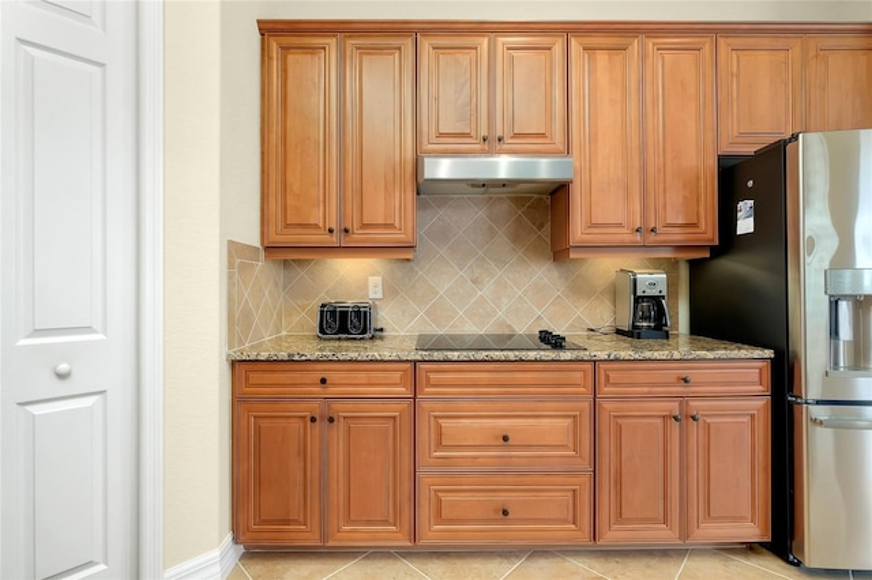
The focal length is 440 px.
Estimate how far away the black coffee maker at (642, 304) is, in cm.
225.4
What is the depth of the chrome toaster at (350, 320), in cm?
230.7
